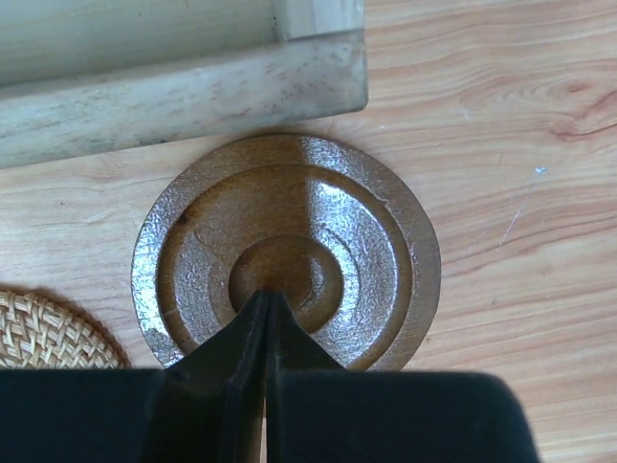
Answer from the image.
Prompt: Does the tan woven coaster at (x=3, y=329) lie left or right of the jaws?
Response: Confirmed: left.

